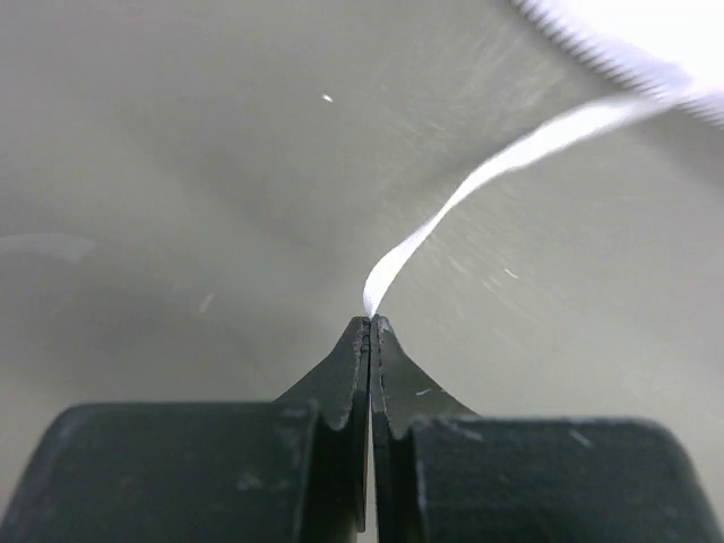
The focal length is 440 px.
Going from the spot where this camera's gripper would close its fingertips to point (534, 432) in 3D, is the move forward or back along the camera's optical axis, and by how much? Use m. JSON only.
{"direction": "back", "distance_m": 0.116}

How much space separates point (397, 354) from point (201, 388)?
0.455 ft

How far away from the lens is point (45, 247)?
0.193m

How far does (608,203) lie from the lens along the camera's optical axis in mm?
205

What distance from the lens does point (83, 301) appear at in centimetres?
19.9

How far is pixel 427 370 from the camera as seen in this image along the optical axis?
216 mm

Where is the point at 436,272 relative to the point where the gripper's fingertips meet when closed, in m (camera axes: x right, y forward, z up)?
(0.031, 0.057, 0.019)

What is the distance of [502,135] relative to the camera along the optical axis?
0.641ft

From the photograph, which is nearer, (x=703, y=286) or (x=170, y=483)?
(x=170, y=483)

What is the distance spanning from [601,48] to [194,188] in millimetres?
181

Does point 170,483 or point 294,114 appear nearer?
point 170,483

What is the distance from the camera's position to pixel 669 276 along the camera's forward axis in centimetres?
21.4

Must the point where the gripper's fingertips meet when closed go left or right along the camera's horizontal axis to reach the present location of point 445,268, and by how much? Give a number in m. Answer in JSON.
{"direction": "right", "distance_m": 0.035}

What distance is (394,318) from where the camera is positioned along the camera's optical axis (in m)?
0.210

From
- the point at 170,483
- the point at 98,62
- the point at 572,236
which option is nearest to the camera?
the point at 170,483

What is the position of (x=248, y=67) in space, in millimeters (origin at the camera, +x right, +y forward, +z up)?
(-50, 183, 86)

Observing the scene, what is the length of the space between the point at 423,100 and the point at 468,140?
0.027m

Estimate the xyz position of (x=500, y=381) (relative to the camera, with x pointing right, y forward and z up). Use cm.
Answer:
(6.6, 22.0, -5.5)

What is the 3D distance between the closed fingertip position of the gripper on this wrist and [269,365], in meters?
0.082

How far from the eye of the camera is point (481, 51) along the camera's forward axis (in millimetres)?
188

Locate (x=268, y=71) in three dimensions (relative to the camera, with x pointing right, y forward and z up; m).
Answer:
(-0.042, 0.184, 0.084)

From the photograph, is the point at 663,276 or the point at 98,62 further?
the point at 663,276

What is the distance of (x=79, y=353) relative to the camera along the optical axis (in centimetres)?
20.4

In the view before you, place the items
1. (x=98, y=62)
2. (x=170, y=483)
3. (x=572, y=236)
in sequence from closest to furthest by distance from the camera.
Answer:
(x=170, y=483) → (x=98, y=62) → (x=572, y=236)

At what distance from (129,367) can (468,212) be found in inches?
6.85

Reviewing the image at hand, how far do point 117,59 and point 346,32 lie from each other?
9.5cm

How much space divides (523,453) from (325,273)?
17.5 centimetres
